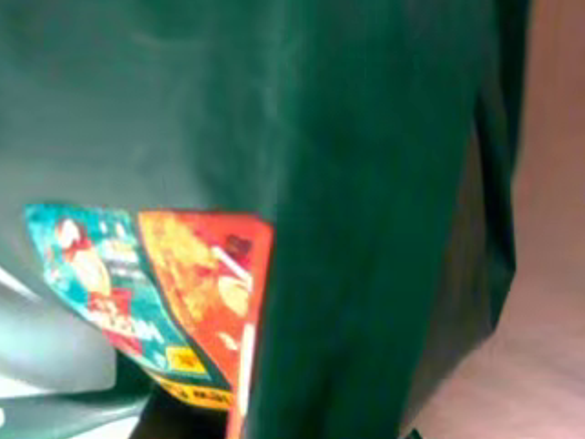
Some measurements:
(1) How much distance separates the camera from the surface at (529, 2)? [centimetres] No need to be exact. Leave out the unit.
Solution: 13
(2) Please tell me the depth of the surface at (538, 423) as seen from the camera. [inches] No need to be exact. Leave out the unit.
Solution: 6
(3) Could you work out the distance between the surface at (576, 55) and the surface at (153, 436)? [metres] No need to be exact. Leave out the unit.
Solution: 0.12
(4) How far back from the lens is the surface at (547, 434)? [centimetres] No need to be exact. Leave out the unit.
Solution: 16
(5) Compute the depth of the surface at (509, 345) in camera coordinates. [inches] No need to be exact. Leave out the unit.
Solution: 6
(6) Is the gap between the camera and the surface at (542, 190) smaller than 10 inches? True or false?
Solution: True.
